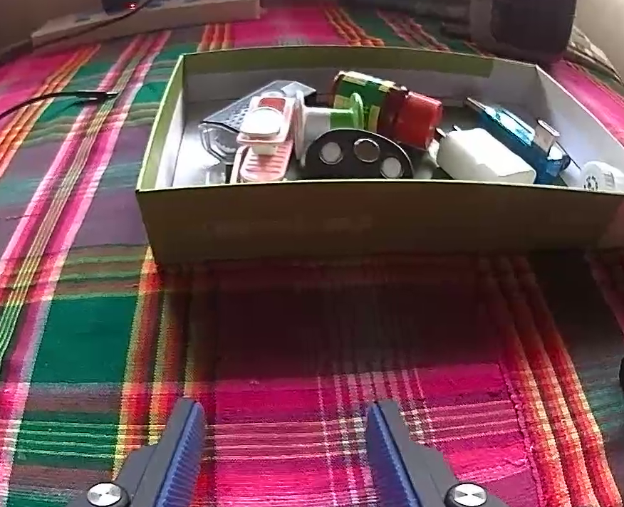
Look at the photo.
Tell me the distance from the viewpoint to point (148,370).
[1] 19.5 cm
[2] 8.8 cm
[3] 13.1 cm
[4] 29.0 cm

3

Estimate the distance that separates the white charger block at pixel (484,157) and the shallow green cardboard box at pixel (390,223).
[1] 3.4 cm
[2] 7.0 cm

2

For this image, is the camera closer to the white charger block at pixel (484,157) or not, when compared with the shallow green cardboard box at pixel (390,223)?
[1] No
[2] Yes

1

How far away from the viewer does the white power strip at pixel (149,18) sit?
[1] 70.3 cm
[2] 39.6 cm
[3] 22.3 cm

2

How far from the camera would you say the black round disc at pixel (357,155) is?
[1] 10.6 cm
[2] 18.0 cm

2

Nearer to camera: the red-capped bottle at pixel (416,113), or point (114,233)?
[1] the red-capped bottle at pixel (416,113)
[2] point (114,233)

2

